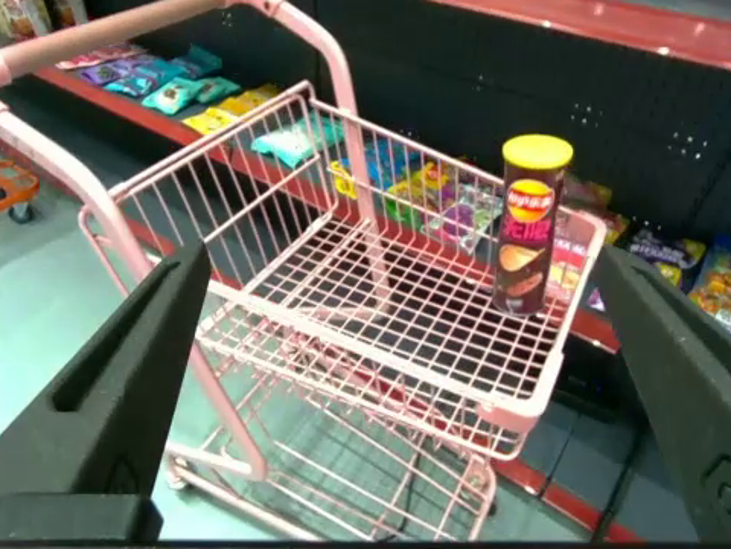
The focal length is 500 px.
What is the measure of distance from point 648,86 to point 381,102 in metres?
0.530

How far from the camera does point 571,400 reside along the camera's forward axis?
42.12 inches

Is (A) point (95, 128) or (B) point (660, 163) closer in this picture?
(B) point (660, 163)

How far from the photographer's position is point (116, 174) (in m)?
1.733

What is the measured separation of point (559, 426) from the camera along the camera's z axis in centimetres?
105.6

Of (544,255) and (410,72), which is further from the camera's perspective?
(410,72)

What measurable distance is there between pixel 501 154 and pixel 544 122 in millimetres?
110

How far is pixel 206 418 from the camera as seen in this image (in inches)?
44.67

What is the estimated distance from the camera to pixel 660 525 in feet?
3.020

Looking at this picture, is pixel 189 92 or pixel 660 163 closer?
pixel 660 163

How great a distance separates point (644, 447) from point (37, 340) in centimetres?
150.7

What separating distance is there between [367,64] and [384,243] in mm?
440

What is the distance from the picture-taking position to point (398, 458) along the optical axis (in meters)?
1.055

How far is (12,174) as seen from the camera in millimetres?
1825

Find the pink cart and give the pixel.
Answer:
[521,404]

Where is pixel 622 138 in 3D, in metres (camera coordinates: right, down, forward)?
(0.450, -0.238, 0.867)

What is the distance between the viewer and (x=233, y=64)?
1.298 meters

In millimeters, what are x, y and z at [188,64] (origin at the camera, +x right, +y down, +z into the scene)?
(-470, -554, 1323)
